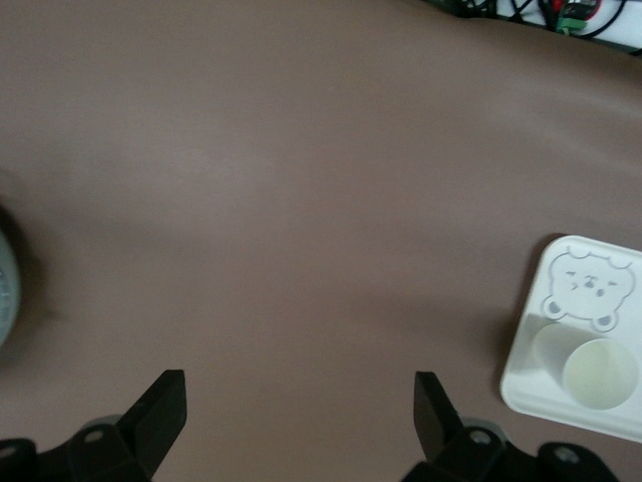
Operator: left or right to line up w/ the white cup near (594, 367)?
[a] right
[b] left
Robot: [a]
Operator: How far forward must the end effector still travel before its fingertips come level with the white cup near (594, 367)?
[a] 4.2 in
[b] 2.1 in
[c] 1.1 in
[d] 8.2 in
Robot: [d]
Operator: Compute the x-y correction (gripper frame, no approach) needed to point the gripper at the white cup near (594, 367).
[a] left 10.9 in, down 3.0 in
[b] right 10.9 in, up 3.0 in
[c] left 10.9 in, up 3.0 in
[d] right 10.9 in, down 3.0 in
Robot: [d]
